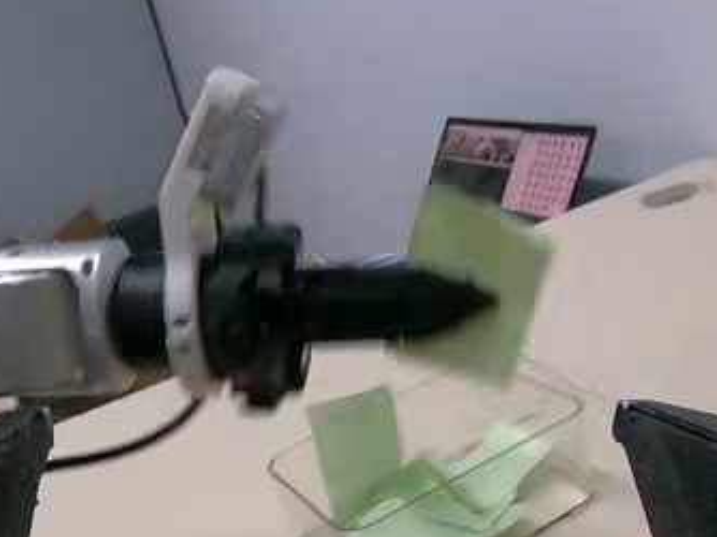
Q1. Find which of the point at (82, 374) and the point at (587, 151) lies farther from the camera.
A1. the point at (587, 151)

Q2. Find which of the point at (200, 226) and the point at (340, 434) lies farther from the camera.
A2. the point at (340, 434)

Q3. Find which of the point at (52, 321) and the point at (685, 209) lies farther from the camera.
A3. the point at (685, 209)

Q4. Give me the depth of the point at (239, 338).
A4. around 29.6 cm

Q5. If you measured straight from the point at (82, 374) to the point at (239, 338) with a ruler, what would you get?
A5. around 6.9 cm

